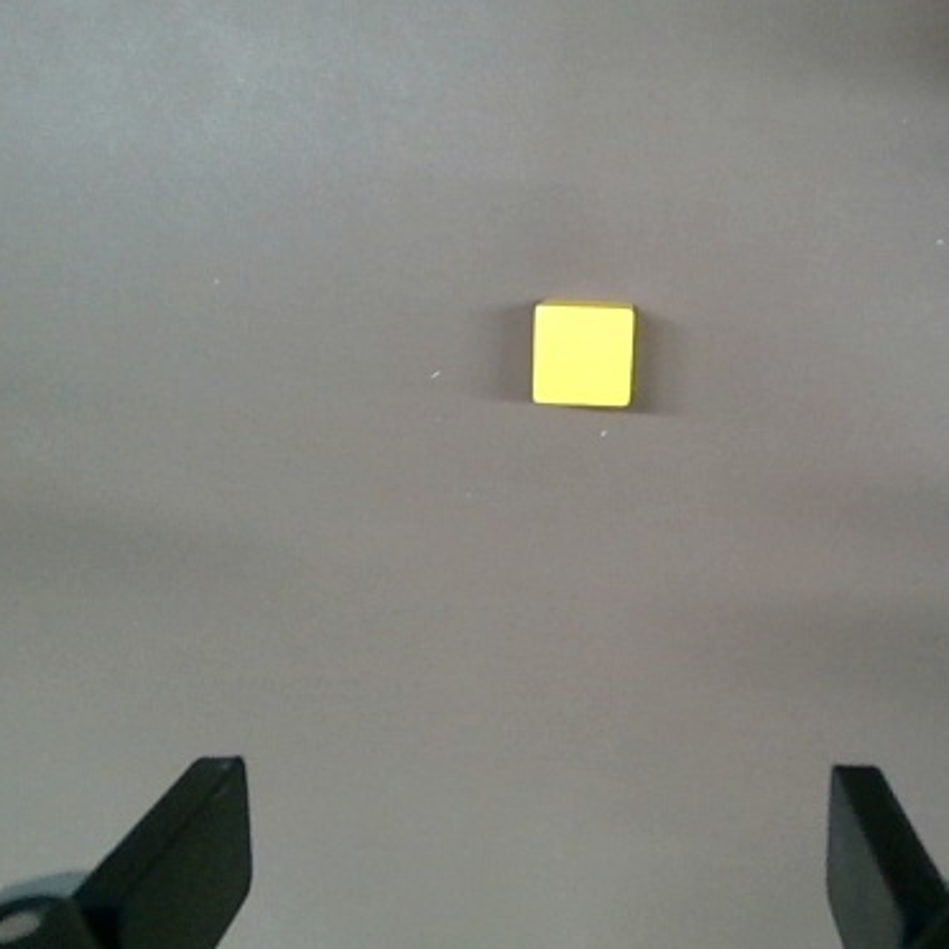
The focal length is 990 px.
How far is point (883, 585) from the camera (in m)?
0.574
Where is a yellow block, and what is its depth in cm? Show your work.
Location: (582, 338)
Edge pixels: (584, 302), (584, 404)
Span in the image = 404 - 302 = 102 px
Real span: about 5.2 cm
Depth = focal length * real span / span in the image = 990 * 5.2 / 102 = 50.5 cm
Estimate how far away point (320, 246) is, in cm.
54.3
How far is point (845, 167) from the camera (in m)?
0.529
